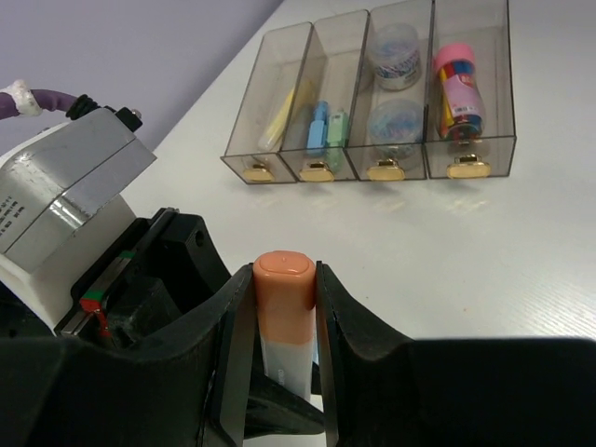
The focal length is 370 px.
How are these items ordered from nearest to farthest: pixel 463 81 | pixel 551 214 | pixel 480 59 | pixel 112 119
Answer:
pixel 112 119 < pixel 551 214 < pixel 463 81 < pixel 480 59

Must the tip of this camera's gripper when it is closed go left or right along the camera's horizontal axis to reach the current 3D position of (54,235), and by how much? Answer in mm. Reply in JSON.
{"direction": "left", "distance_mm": 64}

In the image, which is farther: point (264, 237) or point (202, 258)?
point (264, 237)

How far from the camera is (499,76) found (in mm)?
419

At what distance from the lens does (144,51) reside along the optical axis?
562 mm

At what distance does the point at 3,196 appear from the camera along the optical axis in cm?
10.0

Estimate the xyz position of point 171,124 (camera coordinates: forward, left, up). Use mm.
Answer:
(648, 226, 180)

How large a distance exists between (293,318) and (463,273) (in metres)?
0.258

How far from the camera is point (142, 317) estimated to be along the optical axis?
13.1 cm

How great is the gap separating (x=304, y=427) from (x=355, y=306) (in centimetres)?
12.1

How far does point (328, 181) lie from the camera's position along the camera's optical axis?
45.3 cm

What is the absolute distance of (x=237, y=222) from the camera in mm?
482

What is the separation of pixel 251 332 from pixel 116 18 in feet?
1.865

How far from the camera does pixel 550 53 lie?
41.2 centimetres

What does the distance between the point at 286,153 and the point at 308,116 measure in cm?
11.1

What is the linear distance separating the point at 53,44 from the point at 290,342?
0.538 meters

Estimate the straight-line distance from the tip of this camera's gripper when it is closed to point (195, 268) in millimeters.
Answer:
44

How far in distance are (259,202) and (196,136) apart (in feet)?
0.653

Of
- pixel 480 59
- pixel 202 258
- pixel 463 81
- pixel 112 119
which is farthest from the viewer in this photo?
pixel 480 59

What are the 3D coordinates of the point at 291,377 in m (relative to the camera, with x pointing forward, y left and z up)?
(0.169, 0.004, -0.070)

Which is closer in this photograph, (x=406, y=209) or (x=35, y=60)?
(x=406, y=209)

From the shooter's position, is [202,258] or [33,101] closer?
[33,101]

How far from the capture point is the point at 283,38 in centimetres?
54.1

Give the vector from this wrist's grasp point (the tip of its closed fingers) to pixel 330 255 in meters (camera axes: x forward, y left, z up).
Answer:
(0.261, -0.039, -0.013)

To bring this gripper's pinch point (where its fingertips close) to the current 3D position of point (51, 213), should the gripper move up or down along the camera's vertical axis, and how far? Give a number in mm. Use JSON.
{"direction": "up", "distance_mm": 23}

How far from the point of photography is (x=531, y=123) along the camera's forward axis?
385 mm

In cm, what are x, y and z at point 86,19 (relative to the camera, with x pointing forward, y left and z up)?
(49.0, 28.8, 27.9)
